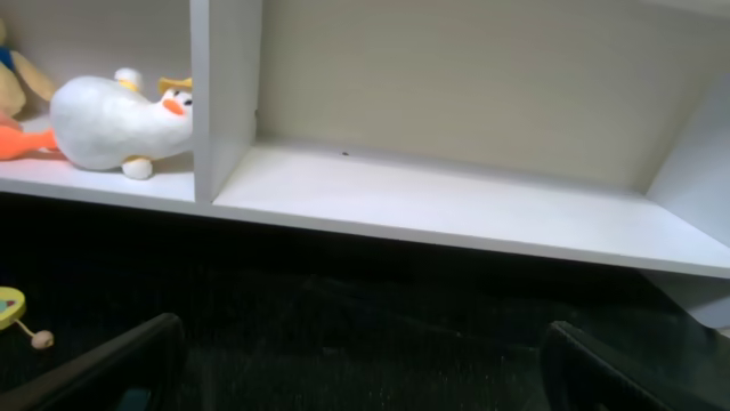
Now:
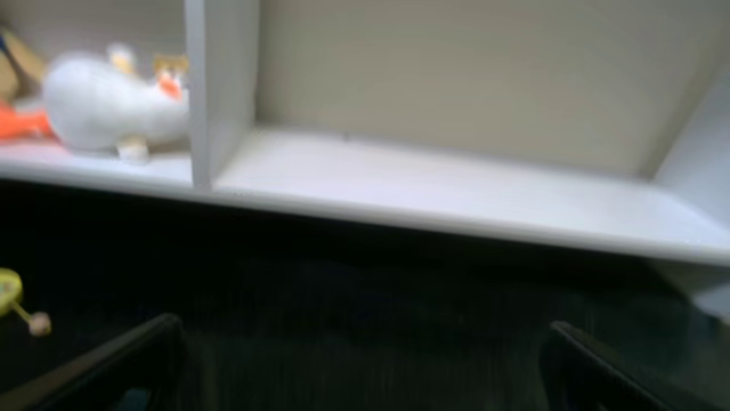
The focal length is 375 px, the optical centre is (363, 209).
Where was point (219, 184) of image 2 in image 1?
[221, 199]
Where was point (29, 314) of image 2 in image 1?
[32, 331]
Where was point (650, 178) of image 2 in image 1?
[643, 193]
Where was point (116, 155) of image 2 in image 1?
[120, 171]
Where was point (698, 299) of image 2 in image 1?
[695, 312]
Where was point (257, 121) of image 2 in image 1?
[258, 137]
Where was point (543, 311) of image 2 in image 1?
[541, 324]
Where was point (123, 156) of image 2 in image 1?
[127, 171]
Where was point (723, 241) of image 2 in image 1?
[717, 254]
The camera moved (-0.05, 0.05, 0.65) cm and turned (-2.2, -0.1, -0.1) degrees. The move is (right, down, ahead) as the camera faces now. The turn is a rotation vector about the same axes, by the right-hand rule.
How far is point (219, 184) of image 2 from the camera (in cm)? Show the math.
Same point in image 1: (221, 199)
Lens distortion: small
Corrected for the turn = (221, 199) rotated by (2.2, 0.1, 0.1) degrees = (222, 184)
Parallax in x = 222 - 219 = 3 px, too small to triangulate
Estimated depth ~ 30.5 cm
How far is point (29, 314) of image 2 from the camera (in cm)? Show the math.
Same point in image 1: (32, 331)
Lens distortion: small
Corrected for the turn = (32, 331) rotated by (2.2, 0.1, 0.1) degrees = (37, 315)
Parallax in x = 37 - 29 = 8 px, too small to triangulate
Estimated depth ~ 27.8 cm
